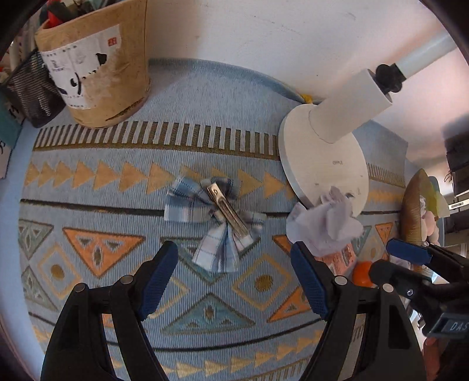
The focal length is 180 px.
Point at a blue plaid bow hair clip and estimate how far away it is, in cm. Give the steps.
Location: (193, 201)
Edges: (168, 191), (251, 245)
Size in pixels = √((251 − 168)² + (245 − 191)²) = 99 px
Real size ≈ 7.7 cm
Depth = focal length × real size ÷ size in pixels = 180 × 7.7 ÷ 99 = 14.0 cm
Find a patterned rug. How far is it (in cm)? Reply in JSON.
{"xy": [91, 221], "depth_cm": 11.7}
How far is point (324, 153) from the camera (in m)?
0.18
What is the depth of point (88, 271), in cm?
10.7
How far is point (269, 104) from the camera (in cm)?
19.6
